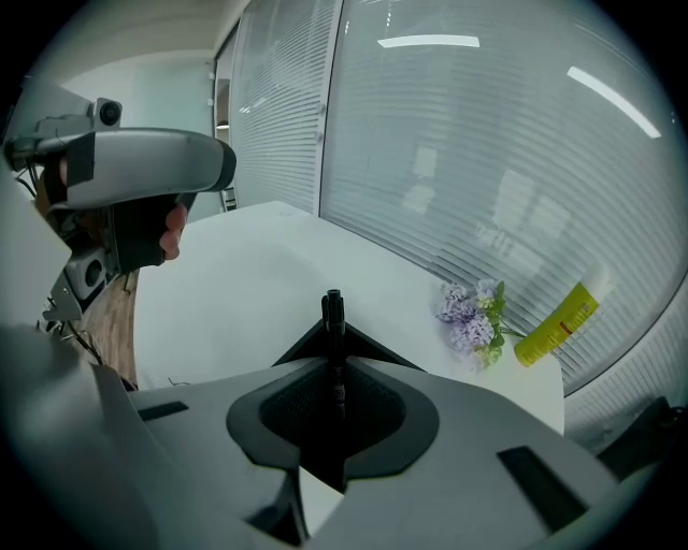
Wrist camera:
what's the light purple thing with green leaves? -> a bunch of flowers
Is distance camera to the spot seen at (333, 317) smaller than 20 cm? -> yes
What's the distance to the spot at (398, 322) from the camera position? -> 27.1 cm
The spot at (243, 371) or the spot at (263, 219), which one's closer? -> the spot at (243, 371)
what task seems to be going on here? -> Someone seems to be moving a slim black item over a white table with a handheld gripper.
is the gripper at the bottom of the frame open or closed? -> looks closed on a slim black object
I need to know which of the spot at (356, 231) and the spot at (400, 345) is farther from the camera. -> the spot at (356, 231)
